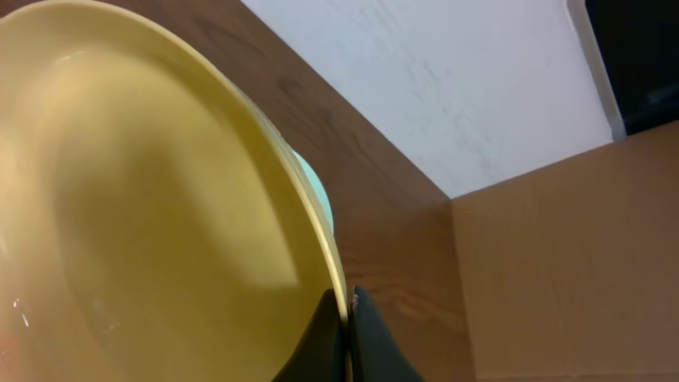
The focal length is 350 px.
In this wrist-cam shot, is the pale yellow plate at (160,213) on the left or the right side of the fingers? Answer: Left.
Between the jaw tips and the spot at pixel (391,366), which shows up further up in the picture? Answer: The jaw tips are further up in the picture.
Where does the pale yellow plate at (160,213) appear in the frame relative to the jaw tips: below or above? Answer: The pale yellow plate at (160,213) appears above the jaw tips in the frame.
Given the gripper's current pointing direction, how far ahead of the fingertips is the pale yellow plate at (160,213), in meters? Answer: Something like 0.028 m.
